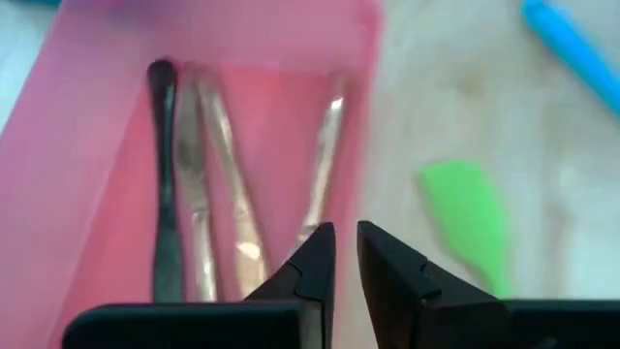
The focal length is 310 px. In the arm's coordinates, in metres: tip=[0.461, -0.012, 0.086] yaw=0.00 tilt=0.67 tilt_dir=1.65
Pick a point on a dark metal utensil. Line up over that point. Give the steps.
Dark metal utensil: at (169, 291)
Spot straight below the gripper: (338, 253)
Offset right in the picture ≈ -0.107 m
Offset up in the picture ≈ -0.022 m
Picture right, in the arm's axes = (cos(yaw), sin(yaw)) = (cos(0.00), sin(0.00)) = (1.000, 0.000)
Picture up, in the arm's axes = (-sin(yaw), cos(yaw)) = (0.000, 1.000)
Move = offset right · picture right + offset up · picture up = -0.107 · (1.000, 0.000) + (-0.022) · (0.000, 1.000) = (-0.107, -0.022) m
New position = tip + move = (0.461, -0.012) + (-0.107, -0.022) = (0.354, -0.034) m
Distance to move = √((-0.107)² + (-0.022)²) = 0.109 m
Lined up before the move (within 0.02 m)? 0.109 ≥ 0.02, so no
